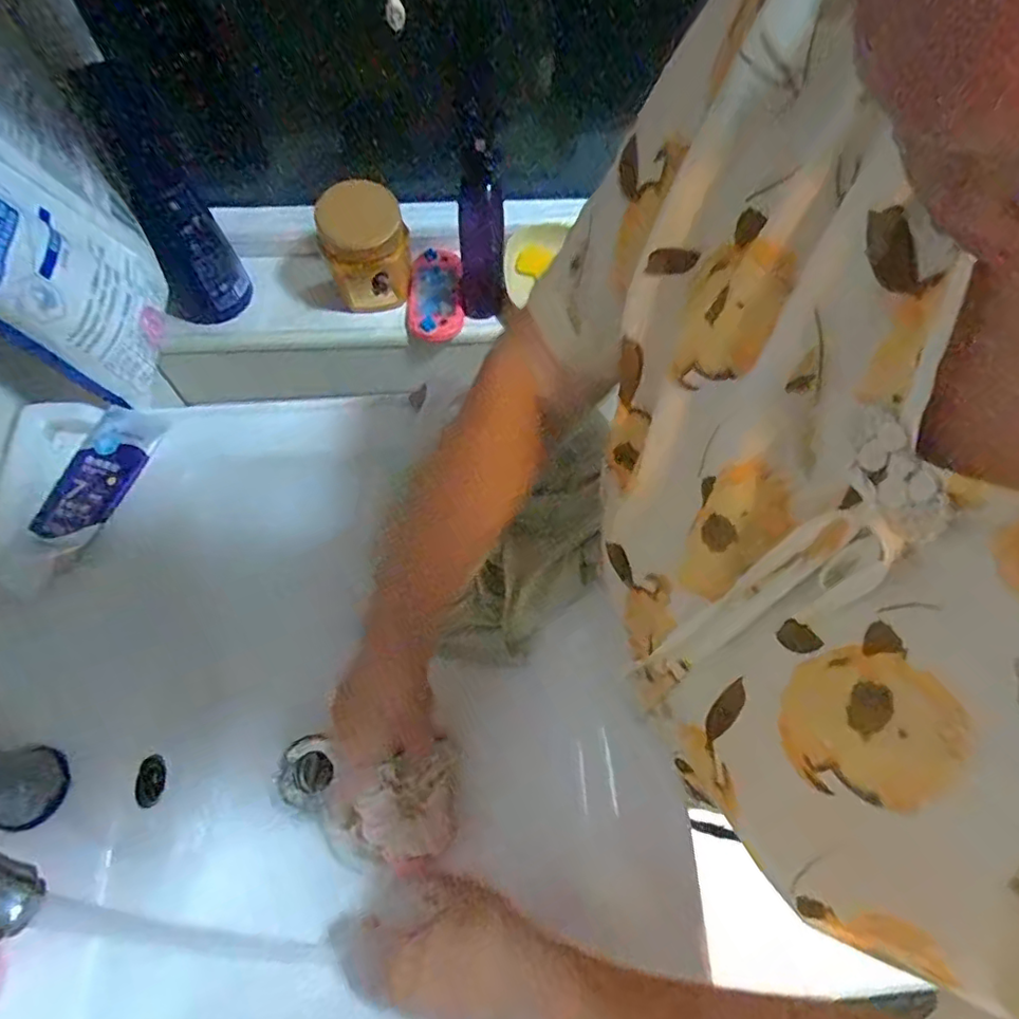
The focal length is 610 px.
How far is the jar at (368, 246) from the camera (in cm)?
70.2
